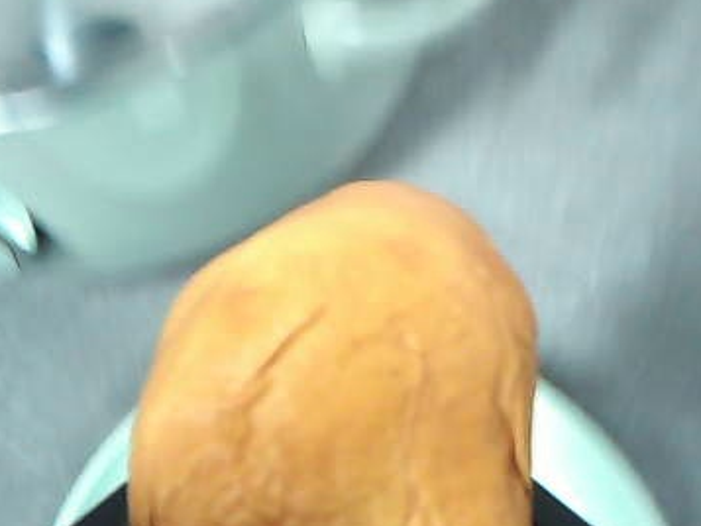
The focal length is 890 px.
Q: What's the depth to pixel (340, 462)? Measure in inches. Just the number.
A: 3.4
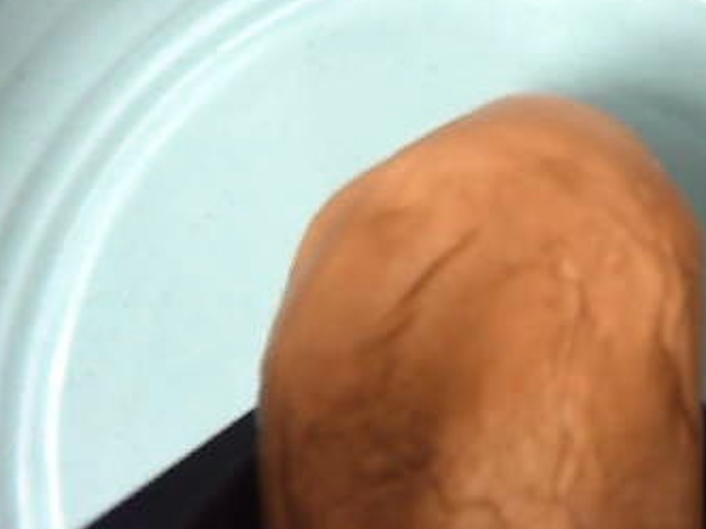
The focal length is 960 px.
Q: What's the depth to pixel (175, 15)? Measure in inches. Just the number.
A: 6.2
